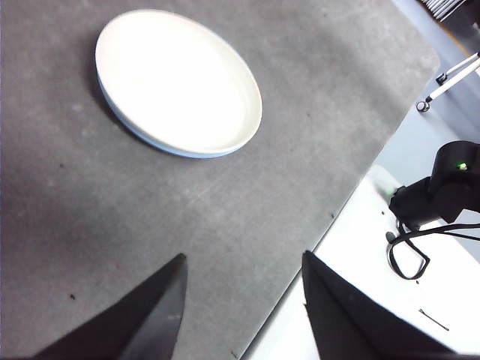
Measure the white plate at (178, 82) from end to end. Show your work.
Actual span ≈ 20.5 cm
Edge pixels: (102, 30), (249, 139)
Span in the image = √((249 − 102)² + (139 − 30)²) = 183 px
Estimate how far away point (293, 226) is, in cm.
42.8
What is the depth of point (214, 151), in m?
0.39
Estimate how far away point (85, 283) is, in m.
0.30
